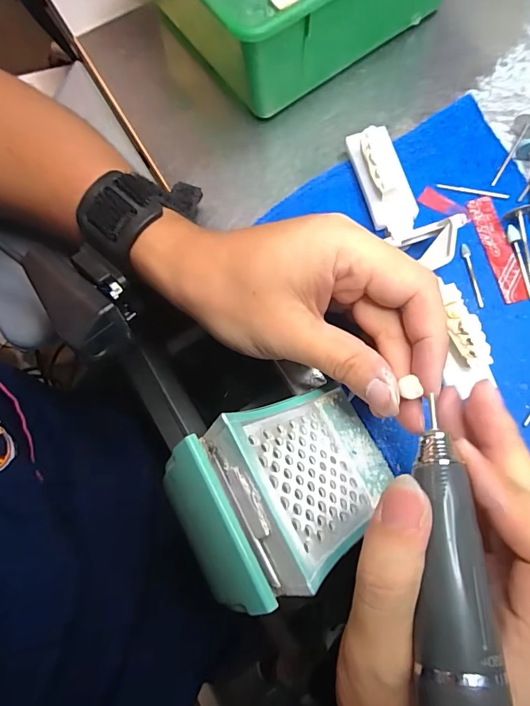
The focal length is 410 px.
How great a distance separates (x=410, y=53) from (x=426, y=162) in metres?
0.091

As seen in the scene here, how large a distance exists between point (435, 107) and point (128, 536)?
1.283 feet

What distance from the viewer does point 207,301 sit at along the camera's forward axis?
19.0 cm

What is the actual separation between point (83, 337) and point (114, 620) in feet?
0.690

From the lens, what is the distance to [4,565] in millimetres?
239

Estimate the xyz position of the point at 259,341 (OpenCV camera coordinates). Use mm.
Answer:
(-1, -4, 186)

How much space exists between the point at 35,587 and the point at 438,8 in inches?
18.27

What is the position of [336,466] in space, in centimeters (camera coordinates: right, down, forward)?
(3.7, 5.9, 20.2)

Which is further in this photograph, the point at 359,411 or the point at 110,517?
the point at 110,517

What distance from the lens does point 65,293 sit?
21.8cm

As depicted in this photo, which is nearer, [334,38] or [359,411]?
[359,411]

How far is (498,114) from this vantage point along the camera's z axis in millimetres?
271

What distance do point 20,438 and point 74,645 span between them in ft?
0.457

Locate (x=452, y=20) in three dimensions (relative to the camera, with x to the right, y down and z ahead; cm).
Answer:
(13.4, -23.2, 29.8)

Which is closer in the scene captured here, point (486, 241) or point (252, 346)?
point (252, 346)

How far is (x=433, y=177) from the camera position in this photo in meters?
0.258

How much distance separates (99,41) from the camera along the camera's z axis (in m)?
0.318

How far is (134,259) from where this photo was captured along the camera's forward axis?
0.685 ft

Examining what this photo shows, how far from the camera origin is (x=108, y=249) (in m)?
0.214

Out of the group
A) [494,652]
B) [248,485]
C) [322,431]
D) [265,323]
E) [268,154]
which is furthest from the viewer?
[268,154]

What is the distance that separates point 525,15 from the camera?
0.291 m

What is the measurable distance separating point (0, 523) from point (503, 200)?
0.365 meters

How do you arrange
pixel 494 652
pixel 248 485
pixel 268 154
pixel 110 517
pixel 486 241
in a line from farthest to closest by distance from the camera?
1. pixel 110 517
2. pixel 268 154
3. pixel 486 241
4. pixel 248 485
5. pixel 494 652
